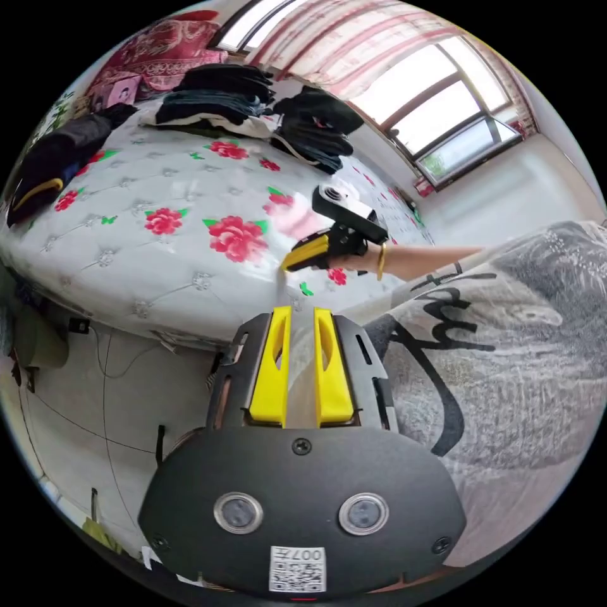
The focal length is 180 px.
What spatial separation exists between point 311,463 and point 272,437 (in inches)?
0.58

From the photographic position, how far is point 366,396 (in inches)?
2.62

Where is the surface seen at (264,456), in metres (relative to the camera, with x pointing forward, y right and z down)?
(0.042, -0.013, 0.045)

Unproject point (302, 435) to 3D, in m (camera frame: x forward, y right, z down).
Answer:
(0.049, -0.001, 0.041)

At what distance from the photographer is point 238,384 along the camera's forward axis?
0.070 metres

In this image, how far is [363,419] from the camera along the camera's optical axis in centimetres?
5.8

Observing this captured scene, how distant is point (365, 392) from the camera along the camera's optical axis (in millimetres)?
68

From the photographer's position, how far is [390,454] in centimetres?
4.2

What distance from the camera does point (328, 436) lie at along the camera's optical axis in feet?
0.159

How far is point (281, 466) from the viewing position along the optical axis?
40 millimetres

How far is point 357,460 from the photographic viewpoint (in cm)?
4.1

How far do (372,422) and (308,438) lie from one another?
0.086ft

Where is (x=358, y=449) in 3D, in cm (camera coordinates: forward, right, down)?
(4.4, 1.6, 4.4)

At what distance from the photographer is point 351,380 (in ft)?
0.240

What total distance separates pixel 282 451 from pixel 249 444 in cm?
1.1
